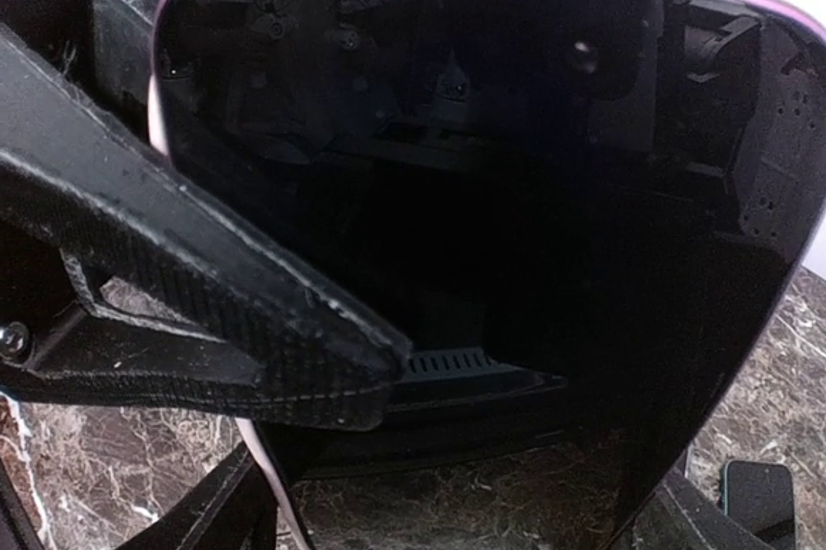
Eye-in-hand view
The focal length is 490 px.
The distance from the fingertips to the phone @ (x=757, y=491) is 342 mm.
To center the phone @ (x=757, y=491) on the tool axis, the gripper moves 241 mm to the right and 219 mm down.
